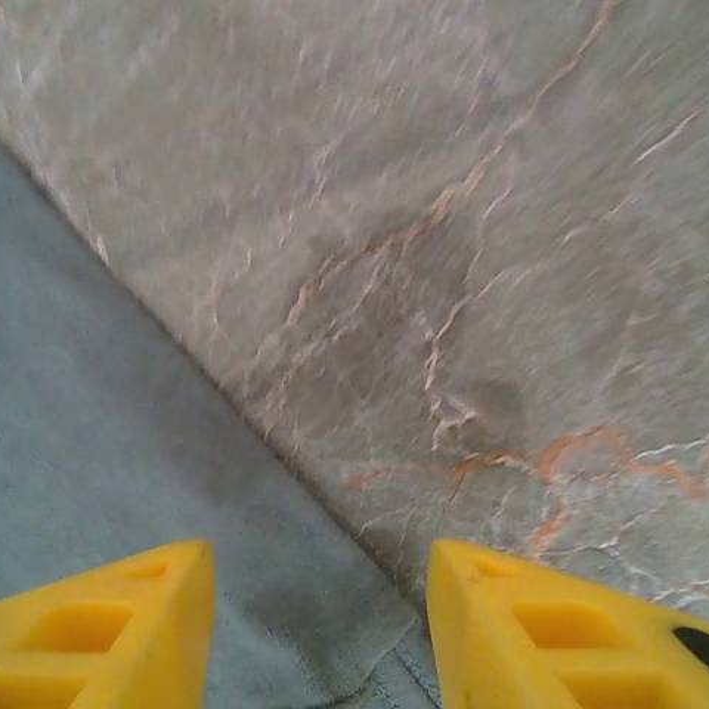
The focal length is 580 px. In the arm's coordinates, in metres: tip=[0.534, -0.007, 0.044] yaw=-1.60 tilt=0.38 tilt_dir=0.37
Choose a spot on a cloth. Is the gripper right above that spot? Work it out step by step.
Cloth: at (36, 439)
Where the gripper would land: (336, 520)
Error right in the picture ≈ -0.061 m
Error up in the picture ≈ 0.014 m
Picture right, in the arm's axes = (cos(yaw), sin(yaw)) = (cos(-1.60), sin(-1.60)) = (-0.029, -1.000)
Picture up, in the arm's axes = (-sin(yaw), cos(yaw)) = (1.000, -0.029)
Move = error right × picture right + error up × picture up = -0.061 × (-0.029, -1.000) + 0.014 × (1.000, -0.029) = (0.016, 0.061) m
New position = tip + move = (0.534, -0.007) + (0.016, 0.061) = (0.550, 0.054) m
Length of the move = √(0.016² + 0.061²) = 0.063 m
Lined up (within 0.02 m)? 0.063 ≥ 0.02, so no
